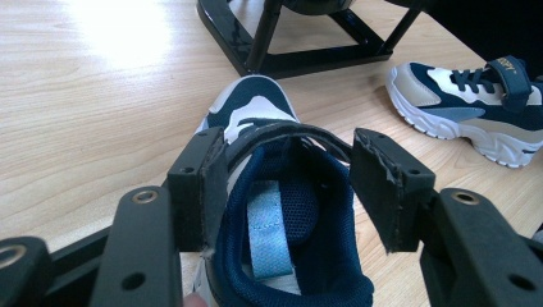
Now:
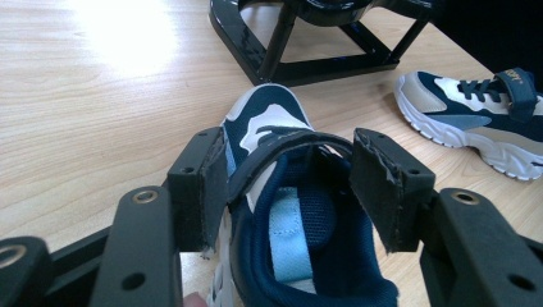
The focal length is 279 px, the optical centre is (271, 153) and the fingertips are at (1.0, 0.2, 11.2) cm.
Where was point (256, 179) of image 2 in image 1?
[232, 173]
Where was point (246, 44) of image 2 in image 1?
[236, 35]
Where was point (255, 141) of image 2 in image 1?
[236, 133]
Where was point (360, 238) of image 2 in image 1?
[341, 232]
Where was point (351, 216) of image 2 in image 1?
[333, 210]
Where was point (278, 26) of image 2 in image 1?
[264, 15]
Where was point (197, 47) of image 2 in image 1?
[184, 39]
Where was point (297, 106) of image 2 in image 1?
[283, 98]
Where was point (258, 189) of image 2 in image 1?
[232, 182]
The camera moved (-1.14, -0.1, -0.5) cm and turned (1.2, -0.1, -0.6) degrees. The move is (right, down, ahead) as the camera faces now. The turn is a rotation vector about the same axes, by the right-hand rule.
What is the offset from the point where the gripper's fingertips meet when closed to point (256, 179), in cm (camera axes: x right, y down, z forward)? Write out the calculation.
Match in image 1: (232, 173)
Lens distortion: small
Without the rotation = (232, 173) rotated by (-1.2, 0.1, 0.6) degrees = (232, 178)
Shift in x = 232 − 256 = -24 px
Pixels from centre = 232 − 271 = -39 px
Depth = (focal length × move right − pixels from centre × move ahead) ÷ shift = (279 × (-1.14) − (-39) × (-0.5)) ÷ (-24) = (-318.06 − 19.5) ÷ (-24) = -337.56 ÷ (-24) = 14.1 cm
Right of the camera = (x − centre x) × depth ÷ focal length = (256 − 271) × 14.1 ÷ 279 = -0.8 cm
Down from the camera = (y − centre y) × depth ÷ focal length = (179 − 153) × 14.1 ÷ 279 = 1.3 cm
From the fingertips = (right, down, depth) − fingertips = (-0.8, 1.3, 14.1) − (1.0, 0.2, 11.2) = (-1.8, 1.1, 2.9) cm
Would the fingertips close on that exact spot? no
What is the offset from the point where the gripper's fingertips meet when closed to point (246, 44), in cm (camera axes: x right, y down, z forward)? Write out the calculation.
Match in image 1: (236, 35)
Lens distortion: small
Without the rotation = (236, 35) rotated by (-1.2, 0.1, 0.6) degrees = (238, 42)
Shift in x = 238 − 246 = -8 px, too small to triangulate
Depth by eye ≈ 32.6 cm
Right of the camera ≈ -2.9 cm
Down from the camera ≈ -12.9 cm
From the fingertips = (right, down, depth) − fingertips = (-2.9, -12.9, 32.6) − (1.0, 0.2, 11.2) = (-3.9, -13.1, 21.4) cm
Would the fingertips close on that exact spot? no
